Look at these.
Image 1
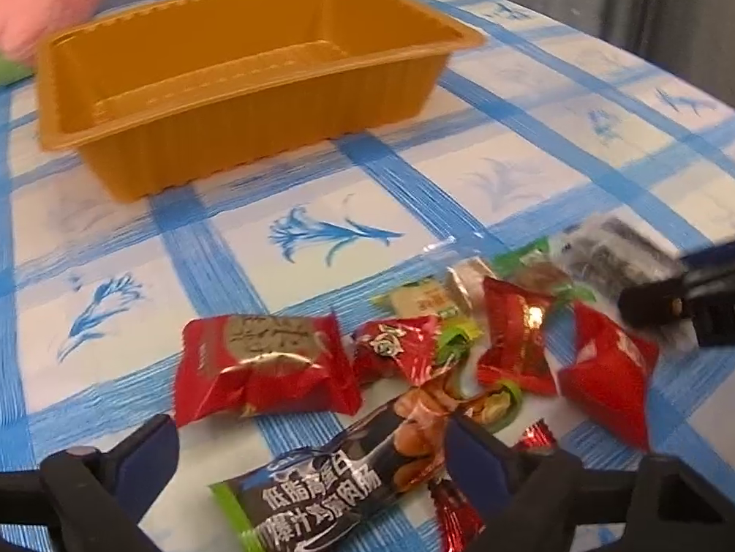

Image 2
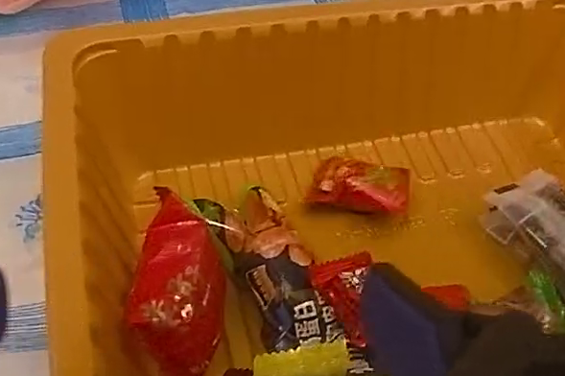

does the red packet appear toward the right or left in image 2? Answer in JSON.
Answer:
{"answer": "left"}
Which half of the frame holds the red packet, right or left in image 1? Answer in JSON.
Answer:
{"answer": "left"}
